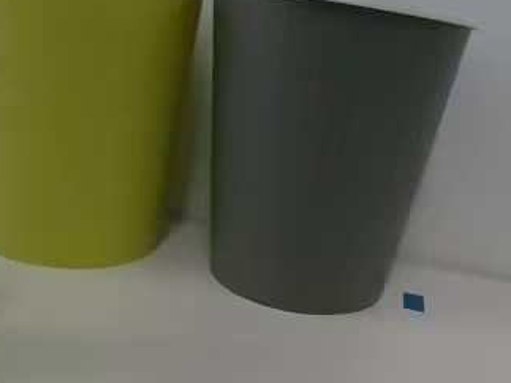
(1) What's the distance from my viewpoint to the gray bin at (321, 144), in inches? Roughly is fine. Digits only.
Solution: 17
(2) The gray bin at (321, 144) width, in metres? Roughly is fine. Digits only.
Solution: 0.16
